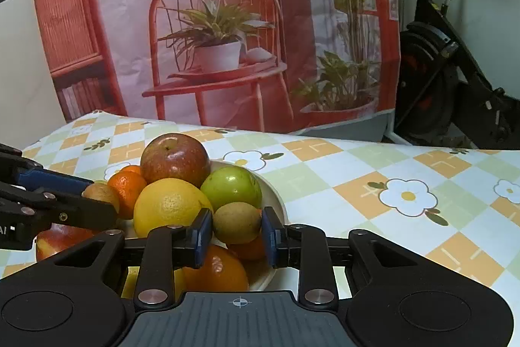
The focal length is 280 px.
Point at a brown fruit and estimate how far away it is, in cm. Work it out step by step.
Pixel: (179, 156)
Endpoints: (141, 156), (209, 162)
Size in the image = sqrt((209 - 141)**2 + (162 - 156)**2) = 68 px
Real size ~ 5.9 cm
Distance from the camera = focal length * real size / size in the image = 280 * 5.9 / 68 = 24.3 cm
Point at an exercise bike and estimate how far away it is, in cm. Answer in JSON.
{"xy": [434, 100], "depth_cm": 92.7}
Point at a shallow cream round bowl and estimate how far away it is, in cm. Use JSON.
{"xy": [259, 271], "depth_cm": 15.4}
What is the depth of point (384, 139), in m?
1.16
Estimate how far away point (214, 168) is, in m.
0.25
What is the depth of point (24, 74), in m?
0.93
